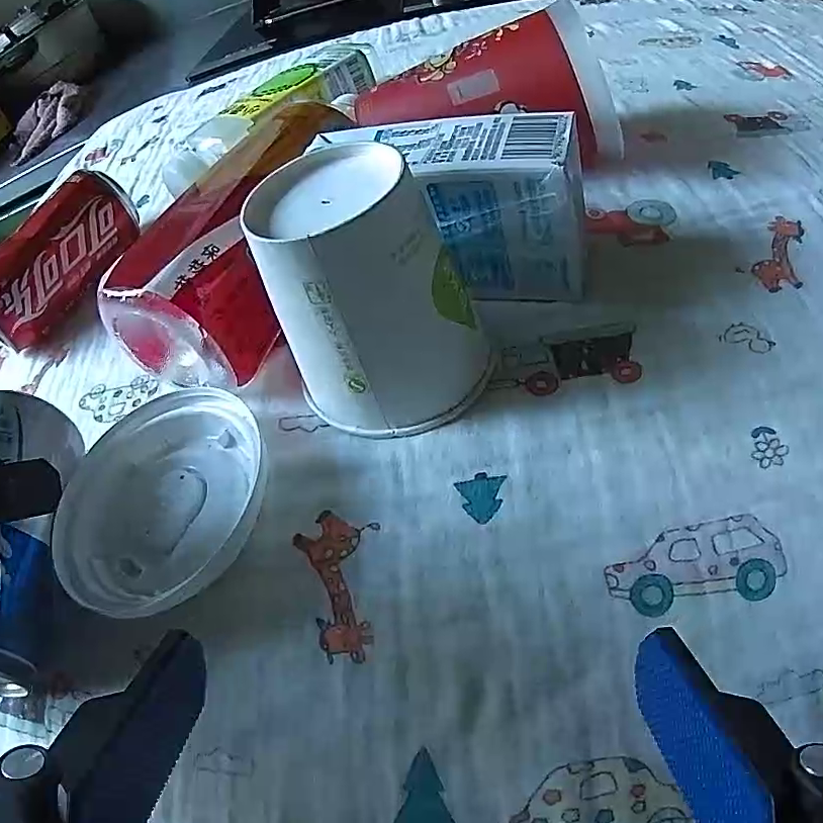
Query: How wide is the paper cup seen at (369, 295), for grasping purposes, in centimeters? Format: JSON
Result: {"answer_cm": 5.7}
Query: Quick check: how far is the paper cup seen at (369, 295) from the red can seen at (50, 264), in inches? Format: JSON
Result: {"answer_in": 9.5}
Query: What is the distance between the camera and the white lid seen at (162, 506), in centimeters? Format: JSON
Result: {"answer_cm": 22.3}
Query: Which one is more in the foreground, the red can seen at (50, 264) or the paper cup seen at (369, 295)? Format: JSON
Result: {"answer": "paper cup"}
